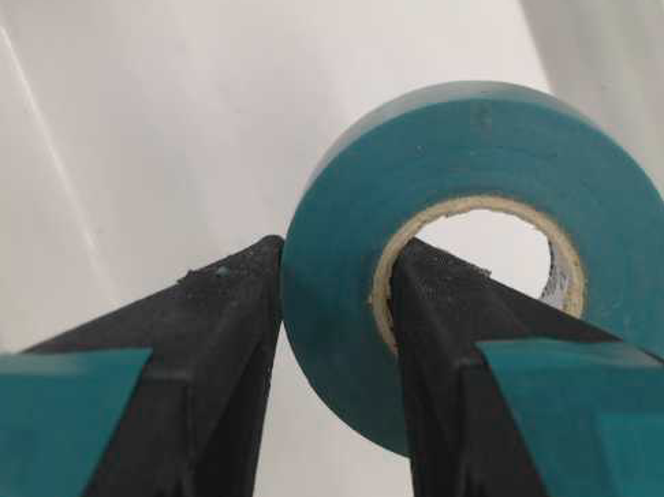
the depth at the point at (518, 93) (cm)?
13.4

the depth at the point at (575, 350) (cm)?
9.8

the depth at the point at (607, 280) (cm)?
13.6

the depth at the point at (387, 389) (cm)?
14.9

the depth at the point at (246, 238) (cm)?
28.1

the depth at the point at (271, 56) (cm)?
26.7

